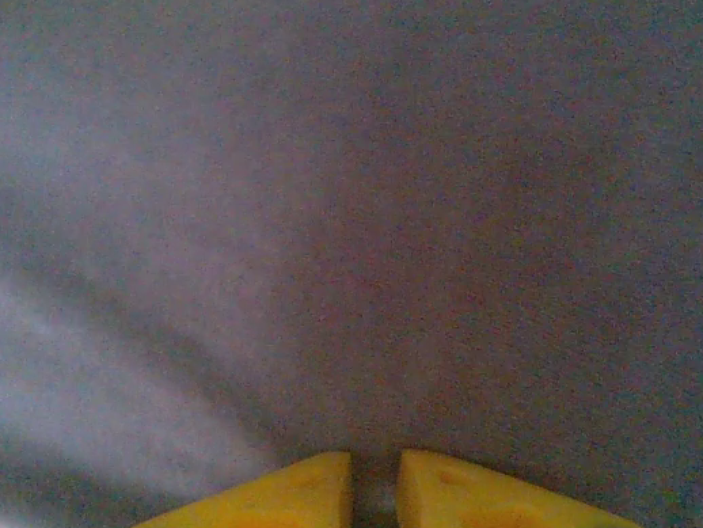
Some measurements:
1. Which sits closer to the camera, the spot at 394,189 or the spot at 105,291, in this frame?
spot at 394,189
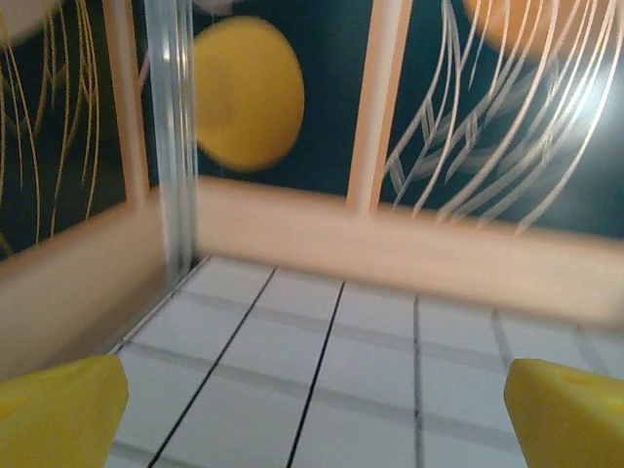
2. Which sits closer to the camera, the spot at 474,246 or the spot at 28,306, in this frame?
spot at 28,306
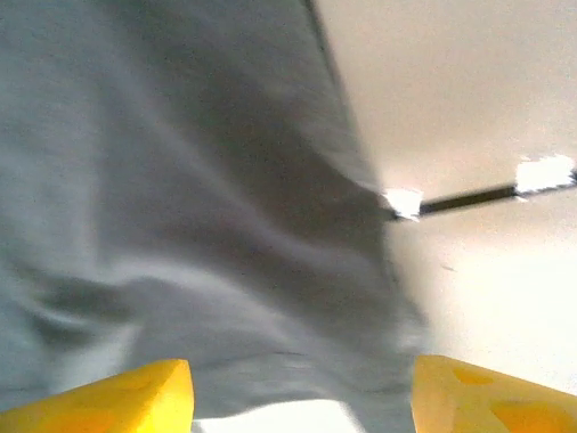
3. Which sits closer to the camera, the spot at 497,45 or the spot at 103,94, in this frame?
spot at 497,45
